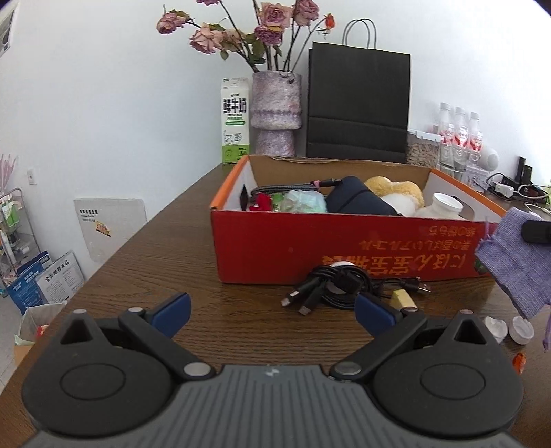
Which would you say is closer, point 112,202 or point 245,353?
point 245,353

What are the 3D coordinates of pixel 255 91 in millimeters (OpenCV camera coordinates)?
(-44, -343, 567)

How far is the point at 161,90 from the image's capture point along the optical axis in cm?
67.4

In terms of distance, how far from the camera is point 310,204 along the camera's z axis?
26.2cm

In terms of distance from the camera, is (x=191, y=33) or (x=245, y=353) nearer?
(x=245, y=353)

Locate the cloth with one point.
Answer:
[517,262]

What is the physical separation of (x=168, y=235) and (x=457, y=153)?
26.50 inches

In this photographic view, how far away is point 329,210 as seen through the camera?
0.291 metres

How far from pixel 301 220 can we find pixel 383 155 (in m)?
0.503

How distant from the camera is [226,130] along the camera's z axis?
62.0cm

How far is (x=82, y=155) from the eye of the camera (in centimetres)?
80.1

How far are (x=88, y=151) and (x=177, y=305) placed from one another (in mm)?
1025

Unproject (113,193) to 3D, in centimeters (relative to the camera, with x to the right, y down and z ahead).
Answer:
(-62.4, -14.7, 86.2)

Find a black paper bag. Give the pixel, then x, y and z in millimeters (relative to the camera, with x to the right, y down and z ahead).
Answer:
(357, 106), at (204, -299, 547)

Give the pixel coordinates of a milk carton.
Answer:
[234, 120]

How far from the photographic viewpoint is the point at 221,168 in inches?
24.56

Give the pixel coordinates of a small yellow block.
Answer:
(402, 299)

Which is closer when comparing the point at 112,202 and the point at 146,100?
the point at 146,100

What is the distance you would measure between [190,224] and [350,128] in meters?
0.448

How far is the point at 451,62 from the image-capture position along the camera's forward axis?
0.513 meters

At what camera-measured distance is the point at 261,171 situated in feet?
1.316

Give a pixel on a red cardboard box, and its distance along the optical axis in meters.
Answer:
(344, 255), 0.203 meters

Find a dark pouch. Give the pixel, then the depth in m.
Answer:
(357, 202), 0.252 m
